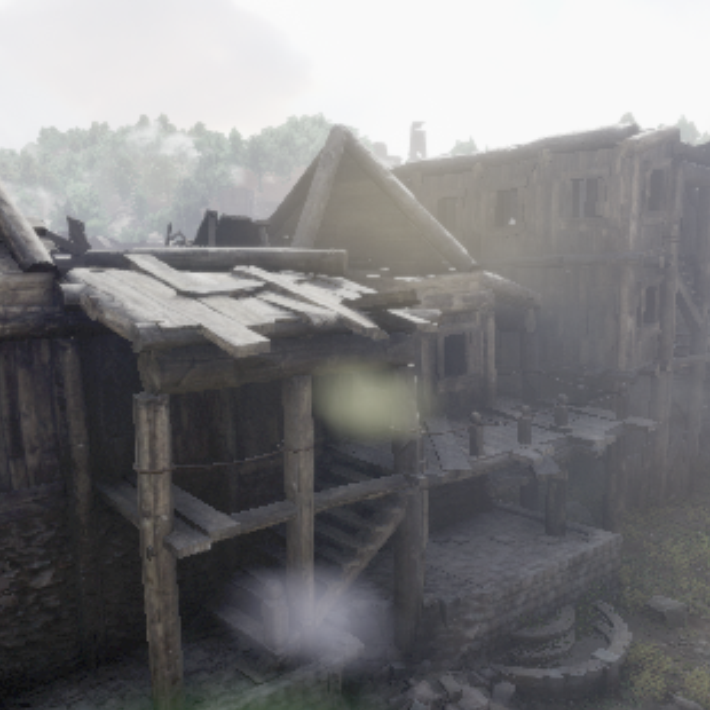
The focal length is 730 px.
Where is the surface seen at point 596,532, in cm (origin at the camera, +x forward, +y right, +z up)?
(1558, 528, -390)

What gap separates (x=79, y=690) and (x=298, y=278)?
7243 millimetres

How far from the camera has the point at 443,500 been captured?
16336 mm

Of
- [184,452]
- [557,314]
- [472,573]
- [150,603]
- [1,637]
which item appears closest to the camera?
[150,603]

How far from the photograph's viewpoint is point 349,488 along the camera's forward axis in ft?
36.9

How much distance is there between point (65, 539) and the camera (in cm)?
1049

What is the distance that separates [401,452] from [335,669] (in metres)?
3.67

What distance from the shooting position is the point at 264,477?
12823mm

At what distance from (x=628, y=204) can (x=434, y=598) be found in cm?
1135

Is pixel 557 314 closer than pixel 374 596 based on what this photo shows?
No

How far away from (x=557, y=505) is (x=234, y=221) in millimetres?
9734

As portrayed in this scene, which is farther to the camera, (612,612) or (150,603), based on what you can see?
(612,612)

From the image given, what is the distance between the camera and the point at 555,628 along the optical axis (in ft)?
43.7

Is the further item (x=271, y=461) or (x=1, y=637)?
(x=271, y=461)

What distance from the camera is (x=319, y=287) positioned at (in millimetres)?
12190

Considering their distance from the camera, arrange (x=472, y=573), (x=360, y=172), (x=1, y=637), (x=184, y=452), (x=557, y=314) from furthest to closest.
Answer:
(x=557, y=314) → (x=360, y=172) → (x=472, y=573) → (x=184, y=452) → (x=1, y=637)

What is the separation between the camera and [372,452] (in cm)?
1331

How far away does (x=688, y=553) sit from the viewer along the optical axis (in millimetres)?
17716

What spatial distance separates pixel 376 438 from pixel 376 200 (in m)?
6.63

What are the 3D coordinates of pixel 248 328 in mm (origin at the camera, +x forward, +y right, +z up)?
(9293, -1318, 265)

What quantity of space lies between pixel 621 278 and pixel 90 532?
1428 centimetres

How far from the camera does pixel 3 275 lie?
9860 millimetres

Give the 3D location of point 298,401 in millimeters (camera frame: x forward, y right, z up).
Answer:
(10434, -792, -717)
